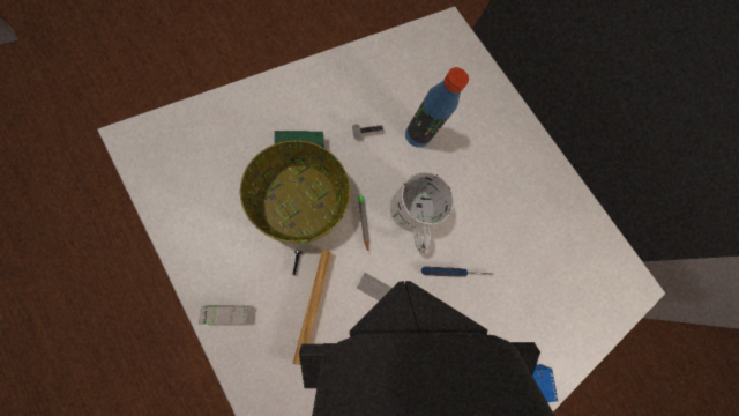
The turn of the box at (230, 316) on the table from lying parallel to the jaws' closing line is 1 degree.
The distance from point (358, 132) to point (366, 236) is 17.6cm.
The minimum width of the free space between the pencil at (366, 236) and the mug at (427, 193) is 4.3cm.
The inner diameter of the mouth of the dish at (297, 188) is 14.5cm.
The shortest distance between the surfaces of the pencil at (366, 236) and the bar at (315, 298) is 5.3cm.
